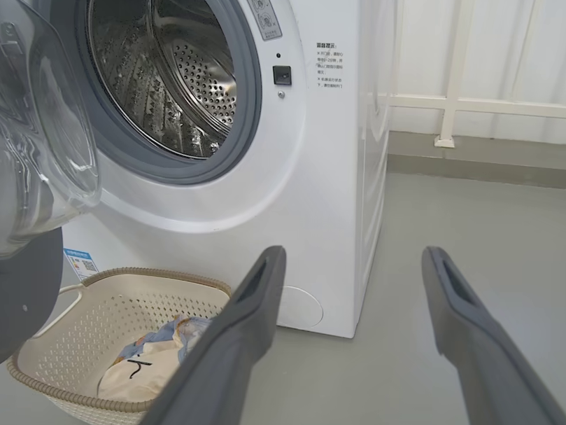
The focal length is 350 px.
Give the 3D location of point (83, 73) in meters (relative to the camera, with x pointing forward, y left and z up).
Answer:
(0.511, 0.271, 0.190)

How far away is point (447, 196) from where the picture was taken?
0.953 metres

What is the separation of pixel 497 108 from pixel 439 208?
390 millimetres

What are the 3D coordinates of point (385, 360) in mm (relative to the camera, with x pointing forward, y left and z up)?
(551, -165, -241)

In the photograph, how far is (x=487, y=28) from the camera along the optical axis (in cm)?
90.6

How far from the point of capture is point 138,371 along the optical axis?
0.509m

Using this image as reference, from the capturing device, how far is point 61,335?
574mm

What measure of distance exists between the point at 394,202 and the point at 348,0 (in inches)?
28.01

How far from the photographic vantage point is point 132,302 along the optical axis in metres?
0.654

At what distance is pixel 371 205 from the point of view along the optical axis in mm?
577

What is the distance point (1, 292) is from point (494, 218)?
3.076ft

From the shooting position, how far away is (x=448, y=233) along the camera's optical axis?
805mm

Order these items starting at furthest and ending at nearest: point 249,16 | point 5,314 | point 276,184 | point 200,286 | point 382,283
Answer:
1. point 382,283
2. point 200,286
3. point 276,184
4. point 249,16
5. point 5,314

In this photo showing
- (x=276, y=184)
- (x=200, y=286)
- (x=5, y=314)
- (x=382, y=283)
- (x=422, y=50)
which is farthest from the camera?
(x=422, y=50)

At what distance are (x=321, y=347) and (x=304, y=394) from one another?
0.276 feet

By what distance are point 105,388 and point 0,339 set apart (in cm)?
23.6

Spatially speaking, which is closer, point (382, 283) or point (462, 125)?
point (382, 283)

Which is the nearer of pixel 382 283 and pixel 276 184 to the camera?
pixel 276 184

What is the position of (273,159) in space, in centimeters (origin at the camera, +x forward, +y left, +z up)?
(45.5, 1.2, 6.9)

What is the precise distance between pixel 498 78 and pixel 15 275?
3.881ft

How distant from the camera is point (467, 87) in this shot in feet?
3.296

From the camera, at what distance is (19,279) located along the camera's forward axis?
0.336 meters

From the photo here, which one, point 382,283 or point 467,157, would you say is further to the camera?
point 467,157
